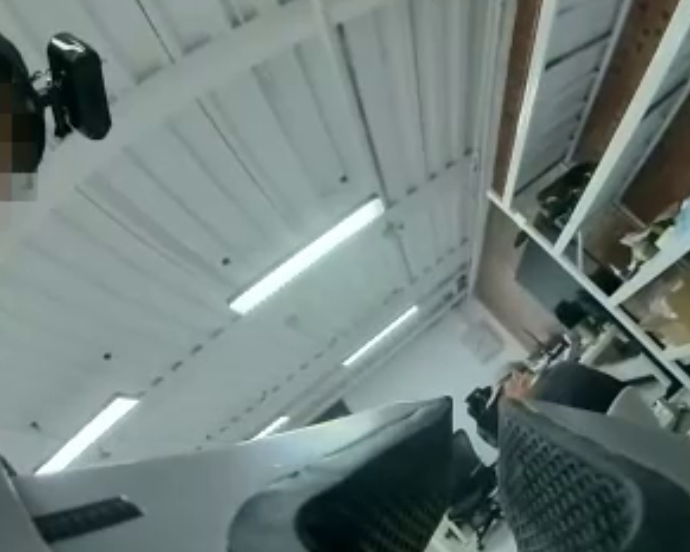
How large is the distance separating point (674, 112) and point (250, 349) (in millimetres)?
4090

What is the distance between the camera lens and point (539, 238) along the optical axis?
1822 mm

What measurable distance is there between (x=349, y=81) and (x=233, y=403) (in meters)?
4.277

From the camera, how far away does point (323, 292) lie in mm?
3896

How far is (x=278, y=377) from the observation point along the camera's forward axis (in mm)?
4968

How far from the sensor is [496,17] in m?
1.605

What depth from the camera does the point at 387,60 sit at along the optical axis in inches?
79.21

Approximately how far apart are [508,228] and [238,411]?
13.964ft

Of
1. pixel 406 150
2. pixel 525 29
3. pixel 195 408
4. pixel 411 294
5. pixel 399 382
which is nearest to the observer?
pixel 525 29

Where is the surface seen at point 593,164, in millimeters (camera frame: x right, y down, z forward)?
(1145, -523, 1353)

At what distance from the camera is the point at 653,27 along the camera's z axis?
928 millimetres

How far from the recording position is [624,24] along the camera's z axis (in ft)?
3.414

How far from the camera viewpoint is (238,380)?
4.360 metres

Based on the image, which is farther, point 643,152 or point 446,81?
point 446,81

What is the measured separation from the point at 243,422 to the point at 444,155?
15.043ft

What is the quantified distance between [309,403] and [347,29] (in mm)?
5595

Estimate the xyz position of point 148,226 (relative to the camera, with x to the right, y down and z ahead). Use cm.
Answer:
(-116.8, -26.3, 214.3)

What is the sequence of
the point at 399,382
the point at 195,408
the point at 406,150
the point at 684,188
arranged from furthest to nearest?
1. the point at 399,382
2. the point at 195,408
3. the point at 406,150
4. the point at 684,188

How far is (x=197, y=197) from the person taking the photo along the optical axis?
2175 mm

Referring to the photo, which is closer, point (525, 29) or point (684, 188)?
point (684, 188)

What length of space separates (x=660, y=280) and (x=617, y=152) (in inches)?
32.78

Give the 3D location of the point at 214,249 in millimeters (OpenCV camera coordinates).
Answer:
(-905, -167, 2585)

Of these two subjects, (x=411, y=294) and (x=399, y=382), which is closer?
(x=411, y=294)
